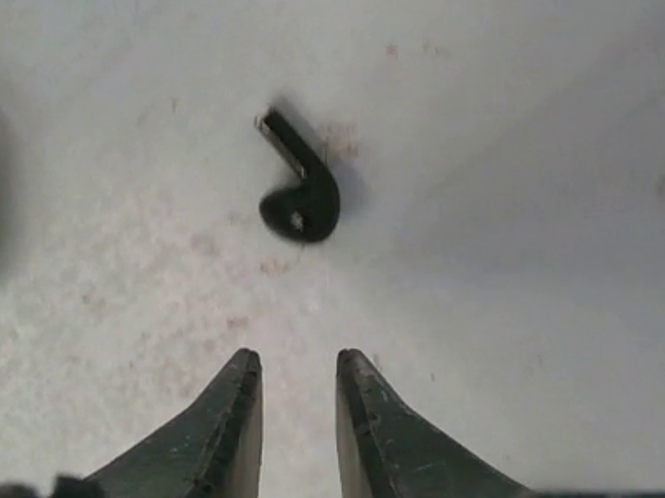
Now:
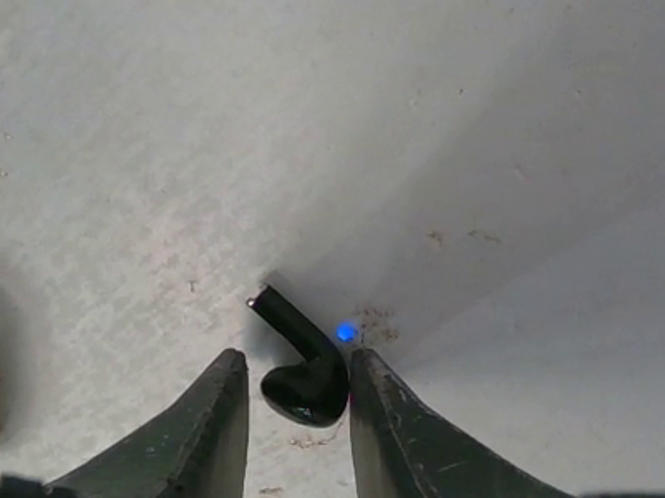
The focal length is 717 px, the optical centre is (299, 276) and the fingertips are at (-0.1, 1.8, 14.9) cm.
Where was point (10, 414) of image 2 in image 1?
[2, 244]
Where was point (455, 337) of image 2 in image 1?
[410, 151]
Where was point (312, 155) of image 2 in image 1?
out of view
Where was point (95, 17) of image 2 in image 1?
out of view
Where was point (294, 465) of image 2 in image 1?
[260, 292]
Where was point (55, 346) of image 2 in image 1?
[46, 171]
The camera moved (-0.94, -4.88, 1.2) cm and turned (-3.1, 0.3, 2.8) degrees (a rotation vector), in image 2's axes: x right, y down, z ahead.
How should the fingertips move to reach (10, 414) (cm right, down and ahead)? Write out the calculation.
Match in image 1: (2, 244)
Lens distortion: small
Corrected for the turn = (2, 244) rotated by (3.1, -0.3, -2.8) degrees = (-6, 220)
Disparity in y = 220 − 414 = -194 px
Pixels from centre = 220 − 276 = -56 px
Depth = (focal length × move down − pixels from centre × move ahead) ÷ disparity = (717 × (-4.88) − (-56) × 1.2) ÷ (-194) = (-3498.96 − (-67.2)) ÷ (-194) = -3431.76 ÷ (-194) = 17.7 cm
Right of the camera = (x − centre x) × depth ÷ focal length = (10 − 299) × 17.7 ÷ 717 = -7.1 cm
Down from the camera = (y − centre y) × depth ÷ focal length = (414 − 276) × 17.7 ÷ 717 = 3.4 cm
Offset = (right, down, depth) − fingertips = (-7.1, 3.4, 17.7) − (-0.1, 1.8, 14.9) = (-7.0, 1.6, 2.8) cm
Between the fingers? no
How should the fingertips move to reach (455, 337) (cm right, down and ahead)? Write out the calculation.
Match in image 1: (410, 151)
Lens distortion: small
Corrected for the turn = (410, 151) rotated by (3.1, -0.3, -2.8) degrees = (400, 105)
Disparity in y = 105 − 337 = -232 px
Pixels from centre = 105 − 276 = -171 px
Depth = (focal length × move down − pixels from centre × move ahead) ÷ disparity = (717 × (-4.88) − (-171) × 1.2) ÷ (-232) = (-3498.96 − (-205.2)) ÷ (-232) = -3293.76 ÷ (-232) = 14.2 cm
Right of the camera = (x − centre x) × depth ÷ focal length = (455 − 299) × 14.2 ÷ 717 = 3.1 cm
Down from the camera = (y − centre y) × depth ÷ focal length = (337 − 276) × 14.2 ÷ 717 = 1.2 cm
Offset = (right, down, depth) − fingertips = (3.1, 1.2, 14.2) − (-0.1, 1.8, 14.9) = (3.2, -0.6, -0.7) cm
Between the fingers? maybe
